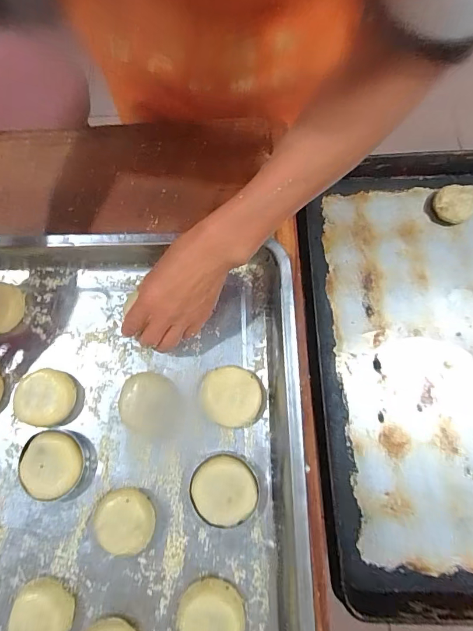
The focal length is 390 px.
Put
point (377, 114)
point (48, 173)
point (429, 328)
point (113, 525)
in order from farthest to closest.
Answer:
point (429, 328) > point (48, 173) > point (113, 525) > point (377, 114)

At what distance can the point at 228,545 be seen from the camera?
37.2 cm

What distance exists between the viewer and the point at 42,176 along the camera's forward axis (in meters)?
0.446

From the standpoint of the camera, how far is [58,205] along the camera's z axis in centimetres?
45.6

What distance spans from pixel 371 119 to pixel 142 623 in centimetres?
46.2

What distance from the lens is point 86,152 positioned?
464 mm

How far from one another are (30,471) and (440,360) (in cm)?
54.7

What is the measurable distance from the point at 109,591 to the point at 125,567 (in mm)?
24

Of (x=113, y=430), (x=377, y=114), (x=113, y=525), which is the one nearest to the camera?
(x=377, y=114)

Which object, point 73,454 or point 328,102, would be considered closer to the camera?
point 328,102

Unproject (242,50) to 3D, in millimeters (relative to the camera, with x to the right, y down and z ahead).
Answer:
(5, -324, 456)

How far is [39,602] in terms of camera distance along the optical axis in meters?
0.348

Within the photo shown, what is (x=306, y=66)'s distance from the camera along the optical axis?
467 mm

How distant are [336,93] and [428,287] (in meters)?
0.420

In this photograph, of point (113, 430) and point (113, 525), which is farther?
point (113, 430)

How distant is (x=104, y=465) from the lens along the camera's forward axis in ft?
1.247

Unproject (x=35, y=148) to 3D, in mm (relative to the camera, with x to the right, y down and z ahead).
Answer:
(-243, -203, 437)

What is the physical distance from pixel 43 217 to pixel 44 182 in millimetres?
43

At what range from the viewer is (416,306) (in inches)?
24.48

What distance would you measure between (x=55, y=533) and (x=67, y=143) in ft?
1.418

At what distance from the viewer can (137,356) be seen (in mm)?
410

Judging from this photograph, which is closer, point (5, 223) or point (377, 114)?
point (377, 114)

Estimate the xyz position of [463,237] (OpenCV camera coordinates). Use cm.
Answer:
(34.0, -12.4, 61.7)
